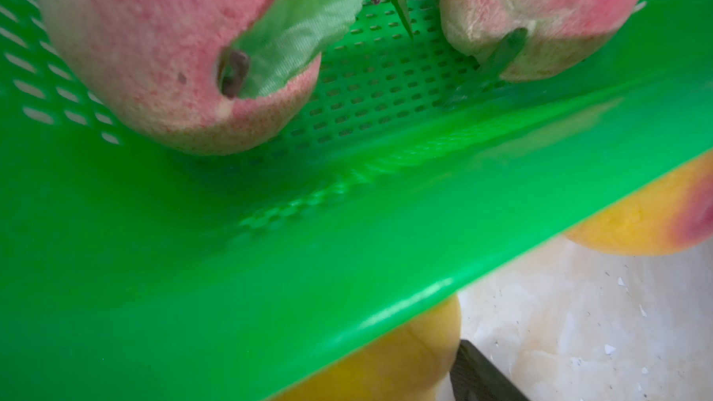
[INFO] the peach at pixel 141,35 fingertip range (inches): 4.1
